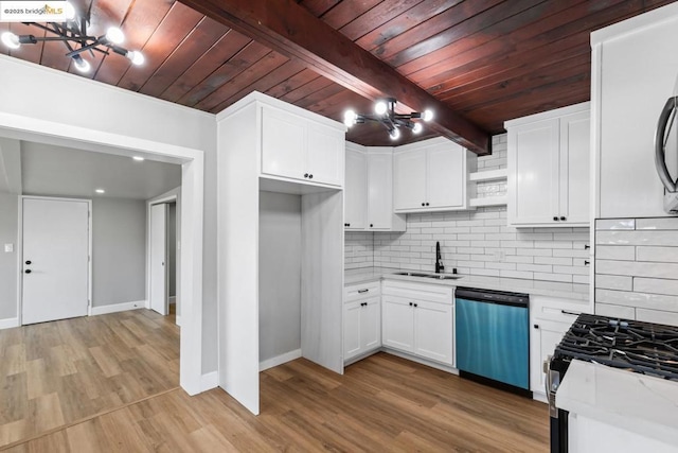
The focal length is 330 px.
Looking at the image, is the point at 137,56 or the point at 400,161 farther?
the point at 400,161

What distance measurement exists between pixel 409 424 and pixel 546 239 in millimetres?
2192

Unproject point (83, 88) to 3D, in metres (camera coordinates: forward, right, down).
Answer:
(2.36, -1.83, -0.99)

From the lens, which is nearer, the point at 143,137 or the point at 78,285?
the point at 143,137

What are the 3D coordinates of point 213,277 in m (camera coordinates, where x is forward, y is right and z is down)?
(3.03, -1.15, 0.47)

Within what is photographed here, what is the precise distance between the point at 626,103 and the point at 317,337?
3.12m

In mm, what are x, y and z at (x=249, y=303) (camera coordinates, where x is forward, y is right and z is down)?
(2623, -712, 615)

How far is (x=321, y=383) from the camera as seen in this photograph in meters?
3.11

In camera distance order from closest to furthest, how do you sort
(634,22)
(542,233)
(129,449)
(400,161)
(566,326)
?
(634,22), (129,449), (566,326), (542,233), (400,161)

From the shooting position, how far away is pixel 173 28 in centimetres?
180

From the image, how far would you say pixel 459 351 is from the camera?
318 cm

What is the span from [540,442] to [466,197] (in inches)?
87.0

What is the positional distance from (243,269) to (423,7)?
7.10 ft

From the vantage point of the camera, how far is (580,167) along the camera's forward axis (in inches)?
111

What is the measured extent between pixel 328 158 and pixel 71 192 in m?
4.97

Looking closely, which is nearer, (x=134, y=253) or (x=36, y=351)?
(x=36, y=351)

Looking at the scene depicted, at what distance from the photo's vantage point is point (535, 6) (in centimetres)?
163

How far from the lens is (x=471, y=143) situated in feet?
10.8

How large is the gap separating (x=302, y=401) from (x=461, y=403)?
4.36 feet

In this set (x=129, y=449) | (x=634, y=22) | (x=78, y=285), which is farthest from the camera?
(x=78, y=285)

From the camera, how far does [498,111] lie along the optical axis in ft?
9.76

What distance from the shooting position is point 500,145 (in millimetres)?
3562

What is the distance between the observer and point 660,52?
162 centimetres
